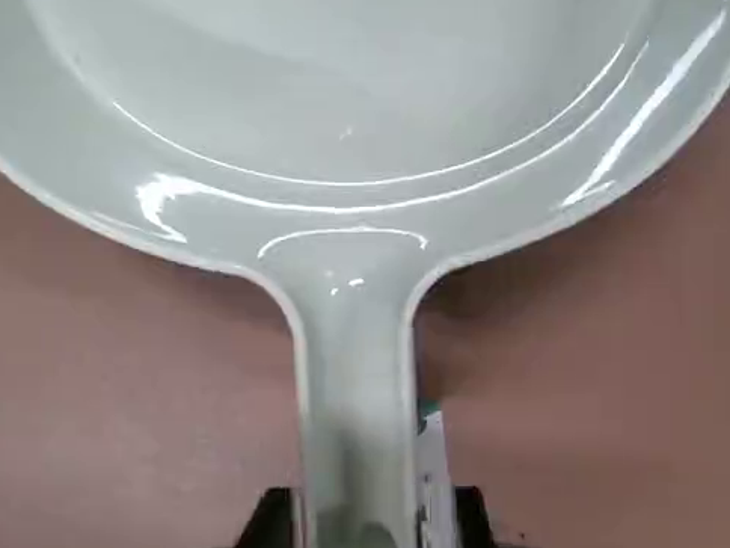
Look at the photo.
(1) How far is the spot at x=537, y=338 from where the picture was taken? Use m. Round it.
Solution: 0.21 m
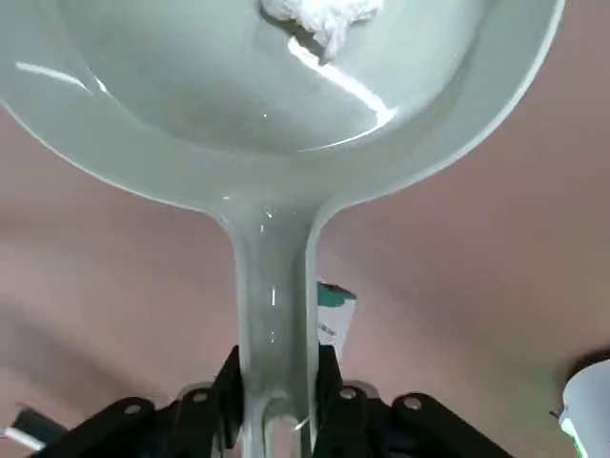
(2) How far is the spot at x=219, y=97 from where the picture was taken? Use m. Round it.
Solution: 0.17 m
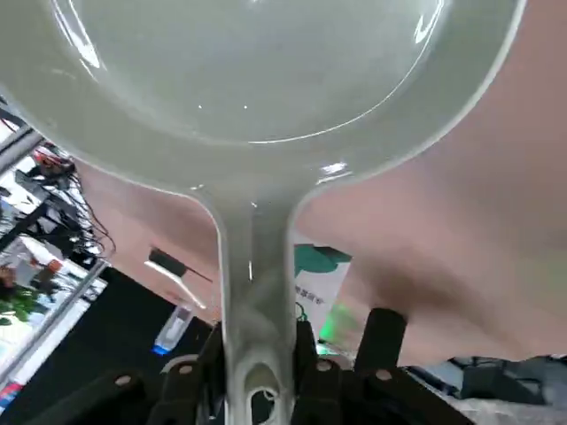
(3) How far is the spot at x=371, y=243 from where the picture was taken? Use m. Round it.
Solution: 0.68 m
